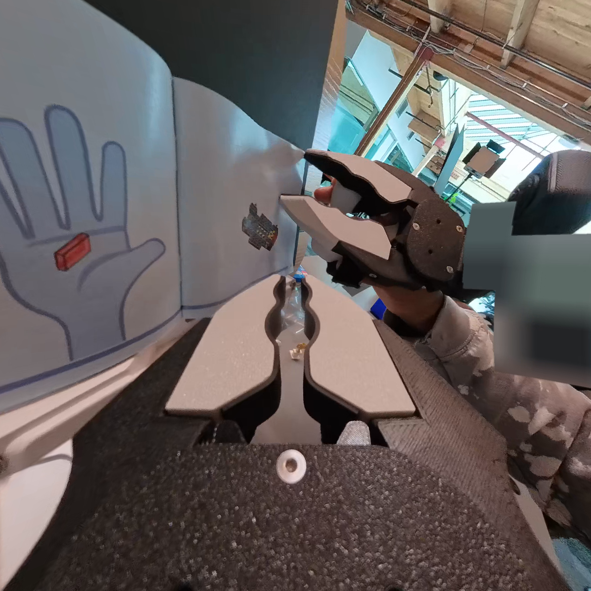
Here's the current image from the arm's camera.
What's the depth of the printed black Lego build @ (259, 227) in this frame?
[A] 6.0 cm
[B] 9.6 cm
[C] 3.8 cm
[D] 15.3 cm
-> D
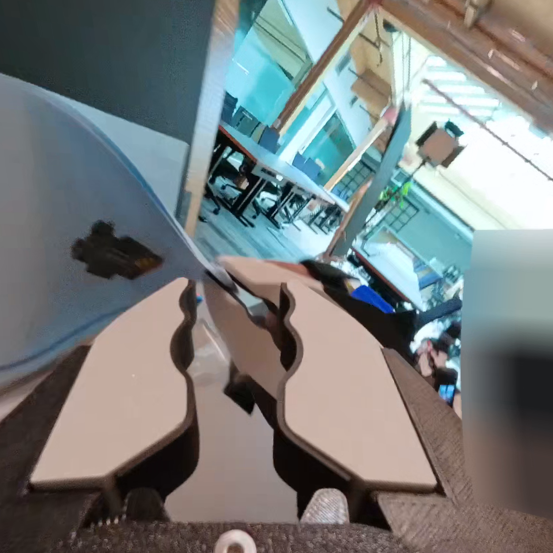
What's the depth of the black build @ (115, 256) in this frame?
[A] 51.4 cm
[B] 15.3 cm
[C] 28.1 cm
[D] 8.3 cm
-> B
